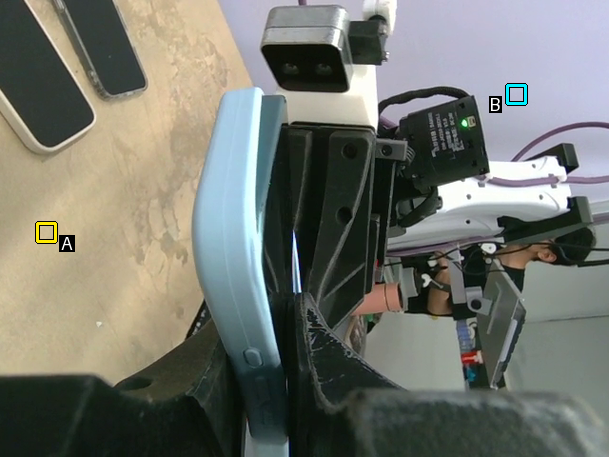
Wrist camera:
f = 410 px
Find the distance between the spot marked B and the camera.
0.692 m
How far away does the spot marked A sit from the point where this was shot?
0.307 m
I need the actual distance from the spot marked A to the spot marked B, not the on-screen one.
0.712 m
